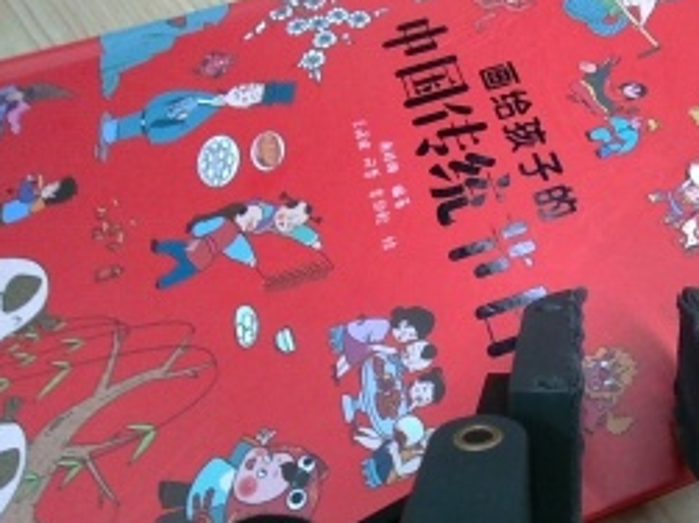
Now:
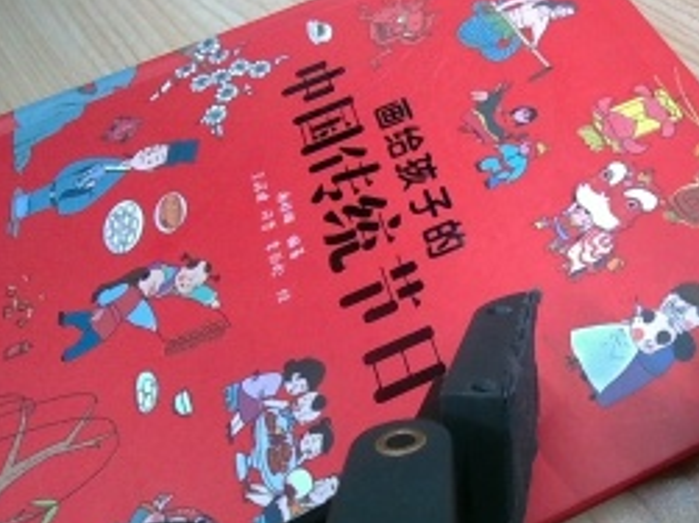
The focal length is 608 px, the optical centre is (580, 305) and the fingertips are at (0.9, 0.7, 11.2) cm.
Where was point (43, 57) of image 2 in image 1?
out of view
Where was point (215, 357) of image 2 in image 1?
[318, 297]
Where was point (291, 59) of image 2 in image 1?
[391, 13]
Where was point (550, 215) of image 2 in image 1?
[663, 190]
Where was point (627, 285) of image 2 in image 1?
out of view
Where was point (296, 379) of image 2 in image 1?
[405, 327]
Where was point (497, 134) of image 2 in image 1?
[606, 107]
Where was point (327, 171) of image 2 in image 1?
[431, 125]
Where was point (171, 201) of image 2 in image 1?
[268, 140]
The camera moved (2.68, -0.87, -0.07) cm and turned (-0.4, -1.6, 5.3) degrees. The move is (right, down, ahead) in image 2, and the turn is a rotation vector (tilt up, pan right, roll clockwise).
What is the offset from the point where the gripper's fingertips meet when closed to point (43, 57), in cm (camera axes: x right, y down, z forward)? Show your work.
In image 1: out of view, so can't triangulate
Depth ≈ 20.8 cm
Right of the camera ≈ -18.6 cm
Down from the camera ≈ -8.6 cm
From the fingertips = (right, down, depth) - fingertips = (-18.6, -8.6, 20.8) - (0.9, 0.7, 11.2) = (-19.5, -9.3, 9.6) cm
Between the fingers? no
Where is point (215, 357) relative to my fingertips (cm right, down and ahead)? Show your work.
In image 1: (318, 297)
Lens distortion: small
Corrected for the turn = (318, 297) rotated by (0.4, 1.6, -5.3) degrees = (338, 316)
Parallax in x = 338 - 215 = 123 px
Pixels from centre = 338 - 580 = -242 px
Depth = (focal length × move right - pixels from centre × move ahead) / parallax = (608 × 2.68 - (-242) × (-0.07)) / 123 = (1629.44 - 16.94) / 123 = 1612.5 / 123 = 13.1 cm
Right of the camera = (x - centre x) × depth / focal length = (215 - 580) × 13.1 / 608 = -7.9 cm
Down from the camera = (y - centre y) × depth / focal length = (357 - 305) × 13.1 / 608 = 1.1 cm
From the fingertips = (right, down, depth) - fingertips = (-7.9, 1.1, 13.1) - (0.9, 0.7, 11.2) = (-8.8, 0.4, 1.9) cm
Between the fingers? no
